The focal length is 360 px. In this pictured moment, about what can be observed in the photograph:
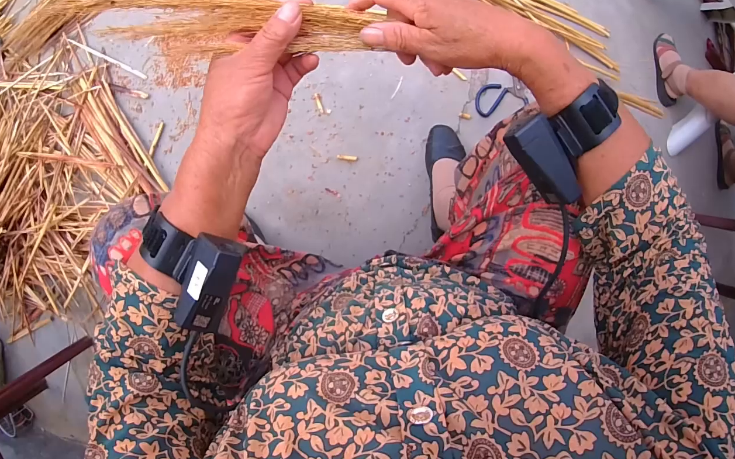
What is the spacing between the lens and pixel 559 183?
23.4cm

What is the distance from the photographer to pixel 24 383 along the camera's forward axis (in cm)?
51.8

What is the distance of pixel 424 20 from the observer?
0.23m

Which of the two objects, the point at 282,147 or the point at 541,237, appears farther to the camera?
the point at 282,147

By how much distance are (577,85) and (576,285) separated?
0.687ft

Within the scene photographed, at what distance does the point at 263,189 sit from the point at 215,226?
470 mm

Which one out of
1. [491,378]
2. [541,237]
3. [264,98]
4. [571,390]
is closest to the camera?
[571,390]

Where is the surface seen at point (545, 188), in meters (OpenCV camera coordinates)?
(0.135, -0.028, 0.247)

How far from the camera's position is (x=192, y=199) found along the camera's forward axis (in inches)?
8.93

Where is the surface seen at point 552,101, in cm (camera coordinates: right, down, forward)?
(13.6, -8.6, 22.1)

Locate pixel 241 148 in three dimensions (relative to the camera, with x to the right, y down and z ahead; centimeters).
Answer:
(-8.7, -5.6, 23.6)

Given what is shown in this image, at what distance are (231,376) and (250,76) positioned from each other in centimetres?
29.4

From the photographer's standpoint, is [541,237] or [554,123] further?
[541,237]

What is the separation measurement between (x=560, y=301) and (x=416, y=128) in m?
0.48

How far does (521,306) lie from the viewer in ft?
1.15

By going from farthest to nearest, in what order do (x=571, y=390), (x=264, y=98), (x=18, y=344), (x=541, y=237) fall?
(x=18, y=344), (x=541, y=237), (x=264, y=98), (x=571, y=390)

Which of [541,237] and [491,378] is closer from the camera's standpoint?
[491,378]

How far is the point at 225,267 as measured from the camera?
0.21 m

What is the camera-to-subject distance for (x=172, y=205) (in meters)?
0.23

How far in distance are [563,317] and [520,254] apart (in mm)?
105

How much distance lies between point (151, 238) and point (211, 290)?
0.06 m

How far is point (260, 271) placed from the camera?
39.5 centimetres

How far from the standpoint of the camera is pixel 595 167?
0.755 ft
